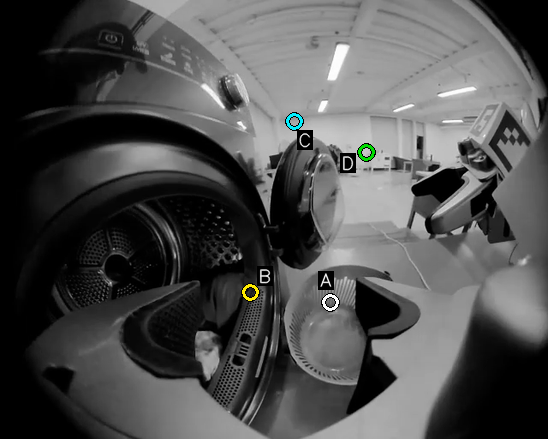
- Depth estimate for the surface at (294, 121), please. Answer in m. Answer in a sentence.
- The range from the camera to the surface at (294, 121) is 4.691 metres.
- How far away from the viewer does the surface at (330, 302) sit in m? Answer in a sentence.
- Along the camera's viewing axis, the surface at (330, 302) is 0.478 metres out.
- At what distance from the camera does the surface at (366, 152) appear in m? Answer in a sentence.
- The range from the camera to the surface at (366, 152) is 4.461 metres.
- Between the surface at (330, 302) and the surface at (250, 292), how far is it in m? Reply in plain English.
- Straight-line distance, the surface at (250, 292) to the surface at (330, 302): 0.377 metres.
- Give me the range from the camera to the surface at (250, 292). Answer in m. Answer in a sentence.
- Judging by eye, the surface at (250, 292) is 0.312 metres from the camera.
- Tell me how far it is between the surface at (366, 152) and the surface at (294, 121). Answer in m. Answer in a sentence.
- The Euclidean distance from the surface at (366, 152) to the surface at (294, 121) measures 3.256 metres.
